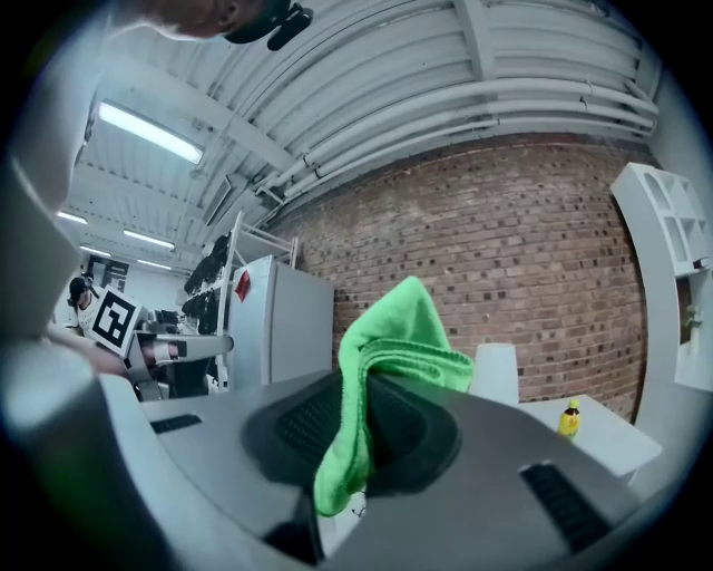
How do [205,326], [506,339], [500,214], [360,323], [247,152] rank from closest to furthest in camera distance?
[360,323] < [506,339] < [500,214] < [205,326] < [247,152]

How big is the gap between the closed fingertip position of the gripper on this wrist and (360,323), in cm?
3.0

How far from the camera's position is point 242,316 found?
0.86m

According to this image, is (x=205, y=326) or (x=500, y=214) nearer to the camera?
(x=500, y=214)

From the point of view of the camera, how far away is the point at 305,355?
3.132ft

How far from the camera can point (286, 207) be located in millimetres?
2034

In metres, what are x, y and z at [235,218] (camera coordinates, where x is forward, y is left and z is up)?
(2.021, 1.796, 0.992)

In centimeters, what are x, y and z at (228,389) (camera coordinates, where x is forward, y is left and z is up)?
(86.4, 88.6, -70.5)

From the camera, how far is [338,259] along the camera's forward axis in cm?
139.0

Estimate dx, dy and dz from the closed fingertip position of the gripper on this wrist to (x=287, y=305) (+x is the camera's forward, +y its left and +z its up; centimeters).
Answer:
(77.9, 38.8, -5.1)

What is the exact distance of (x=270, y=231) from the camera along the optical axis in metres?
2.17

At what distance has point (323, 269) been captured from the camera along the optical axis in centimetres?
145.5

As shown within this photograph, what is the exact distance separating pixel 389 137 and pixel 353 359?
5.035 ft

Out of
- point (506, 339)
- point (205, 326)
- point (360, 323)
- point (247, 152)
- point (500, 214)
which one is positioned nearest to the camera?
point (360, 323)

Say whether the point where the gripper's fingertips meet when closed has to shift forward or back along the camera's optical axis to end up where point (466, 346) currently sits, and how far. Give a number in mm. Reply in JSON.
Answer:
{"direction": "forward", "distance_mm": 701}

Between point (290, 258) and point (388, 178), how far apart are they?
1179 millimetres

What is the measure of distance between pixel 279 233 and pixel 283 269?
1.42 meters

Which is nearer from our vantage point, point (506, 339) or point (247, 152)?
point (506, 339)

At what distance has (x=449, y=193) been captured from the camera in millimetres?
1008

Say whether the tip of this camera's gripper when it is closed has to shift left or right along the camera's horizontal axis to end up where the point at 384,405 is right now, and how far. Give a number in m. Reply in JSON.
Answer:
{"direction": "right", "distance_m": 0.021}

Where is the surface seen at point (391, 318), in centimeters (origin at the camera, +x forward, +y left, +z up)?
(10.6, -2.1, -2.1)

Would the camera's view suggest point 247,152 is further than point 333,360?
Yes

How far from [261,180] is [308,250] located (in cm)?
115.4

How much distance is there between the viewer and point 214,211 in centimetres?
181.6

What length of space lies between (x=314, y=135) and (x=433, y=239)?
156.7 centimetres

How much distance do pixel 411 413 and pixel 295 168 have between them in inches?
71.54

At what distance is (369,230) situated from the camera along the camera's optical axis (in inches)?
50.69
